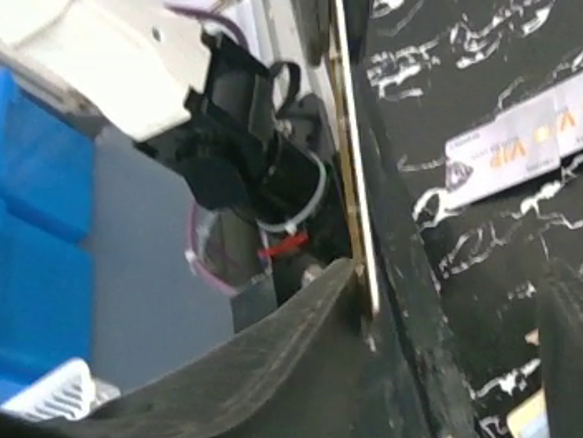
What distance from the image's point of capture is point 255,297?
546 millimetres

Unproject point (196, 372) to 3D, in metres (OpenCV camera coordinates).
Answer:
(-0.011, 0.018, 0.092)

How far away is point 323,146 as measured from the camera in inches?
22.10

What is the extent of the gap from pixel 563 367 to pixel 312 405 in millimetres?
34

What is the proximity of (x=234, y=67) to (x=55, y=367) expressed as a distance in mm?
287

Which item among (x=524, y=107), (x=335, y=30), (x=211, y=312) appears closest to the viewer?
(x=335, y=30)

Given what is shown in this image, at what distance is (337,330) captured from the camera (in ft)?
0.350

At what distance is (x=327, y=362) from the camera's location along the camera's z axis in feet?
0.327

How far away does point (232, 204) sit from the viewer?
19.50 inches

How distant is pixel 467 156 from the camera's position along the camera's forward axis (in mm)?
467

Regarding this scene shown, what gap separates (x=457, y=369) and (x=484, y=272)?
59 millimetres

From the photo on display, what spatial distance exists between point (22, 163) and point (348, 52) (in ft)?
1.953

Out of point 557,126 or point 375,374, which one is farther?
point 375,374

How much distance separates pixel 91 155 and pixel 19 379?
10.59 inches

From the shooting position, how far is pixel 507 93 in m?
0.471

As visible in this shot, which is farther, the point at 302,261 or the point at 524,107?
the point at 302,261

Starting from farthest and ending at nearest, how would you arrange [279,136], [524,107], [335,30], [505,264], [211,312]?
[211,312], [279,136], [524,107], [505,264], [335,30]

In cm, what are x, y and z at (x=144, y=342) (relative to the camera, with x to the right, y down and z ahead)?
(-11.0, 9.6, 60.8)

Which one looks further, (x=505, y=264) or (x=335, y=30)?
(x=505, y=264)

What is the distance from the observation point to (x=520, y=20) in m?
0.492

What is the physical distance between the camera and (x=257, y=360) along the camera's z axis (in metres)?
0.094

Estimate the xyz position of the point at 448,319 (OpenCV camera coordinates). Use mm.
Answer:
(94, 61, 429)

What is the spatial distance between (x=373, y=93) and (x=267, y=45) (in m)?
0.165
